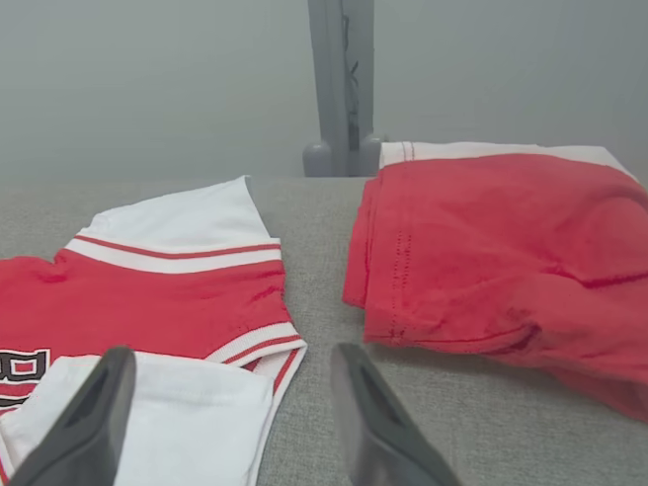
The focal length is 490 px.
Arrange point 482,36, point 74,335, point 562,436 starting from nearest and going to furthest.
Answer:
1. point 562,436
2. point 74,335
3. point 482,36

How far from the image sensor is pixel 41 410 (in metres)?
0.21

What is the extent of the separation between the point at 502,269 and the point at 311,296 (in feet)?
0.33

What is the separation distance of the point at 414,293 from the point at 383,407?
141 millimetres

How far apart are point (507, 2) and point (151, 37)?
39.1 cm

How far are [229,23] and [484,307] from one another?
497 millimetres

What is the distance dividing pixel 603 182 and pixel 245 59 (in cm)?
46.0

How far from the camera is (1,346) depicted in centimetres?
26.8

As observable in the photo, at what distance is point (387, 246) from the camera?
9.64 inches

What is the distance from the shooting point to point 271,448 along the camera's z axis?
0.689ft

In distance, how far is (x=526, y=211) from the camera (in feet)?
0.81

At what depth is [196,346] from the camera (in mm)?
252

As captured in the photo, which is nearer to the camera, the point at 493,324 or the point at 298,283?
the point at 493,324

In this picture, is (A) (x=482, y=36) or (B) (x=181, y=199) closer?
(B) (x=181, y=199)

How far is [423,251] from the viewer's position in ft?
0.79

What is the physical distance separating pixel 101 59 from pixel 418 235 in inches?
21.80

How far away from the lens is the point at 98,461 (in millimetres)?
73

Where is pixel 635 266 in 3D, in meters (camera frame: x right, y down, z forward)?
(0.122, 0.011, 0.218)

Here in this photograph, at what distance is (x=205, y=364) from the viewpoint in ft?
0.77

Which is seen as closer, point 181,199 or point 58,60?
point 181,199

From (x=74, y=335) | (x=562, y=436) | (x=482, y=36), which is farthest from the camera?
(x=482, y=36)

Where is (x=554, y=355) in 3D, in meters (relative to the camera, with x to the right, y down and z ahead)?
(0.089, 0.045, 0.206)

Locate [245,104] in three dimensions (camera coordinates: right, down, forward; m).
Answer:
(-0.103, -0.176, 0.641)
